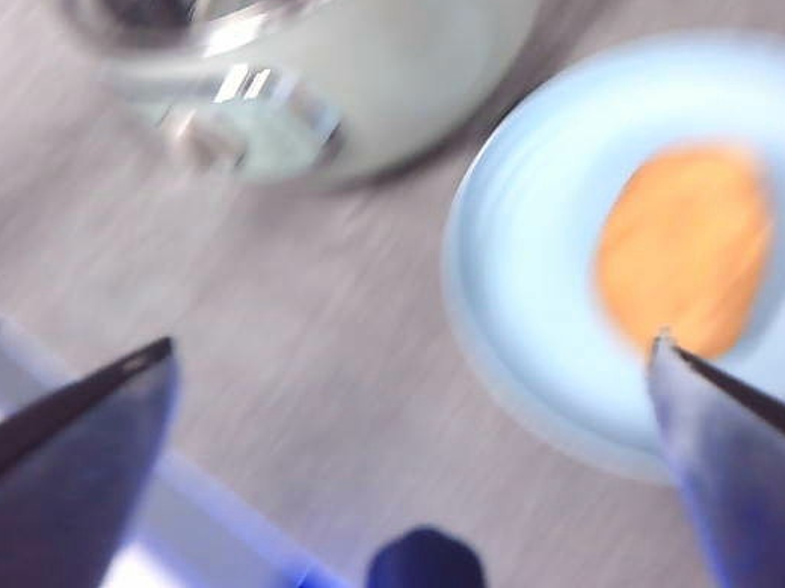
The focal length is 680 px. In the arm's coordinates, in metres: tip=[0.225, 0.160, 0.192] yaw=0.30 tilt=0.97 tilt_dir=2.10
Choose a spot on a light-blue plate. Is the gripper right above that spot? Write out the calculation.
Light-blue plate: pixel (539, 192)
Spot straight below the gripper: (551, 511)
Gap right in the picture: about 0.012 m
Gap up in the picture: about 0.146 m
Picture right, in the arm's axes = (cos(yaw), sin(yaw)) = (cos(0.30), sin(0.30)) = (0.955, 0.296)
Picture up, in the arm's axes = (-sin(yaw), cos(yaw)) = (-0.296, 0.955)
Move = gap right * picture right + gap up * picture up = 0.012 * (0.955, 0.296) + 0.146 * (-0.296, 0.955) = (-0.032, 0.143) m
New position = tip + move = (0.225, 0.160) + (-0.032, 0.143) = (0.193, 0.303) m
Distance to move = sqrt((-0.032)^2 + 0.143^2) = 0.147 m
Lined up (within 0.02 m)? 0.147 >= 0.02, so no
